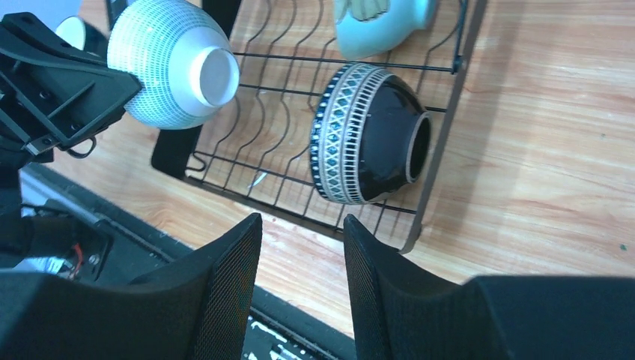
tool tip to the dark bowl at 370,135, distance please 3.4 inches
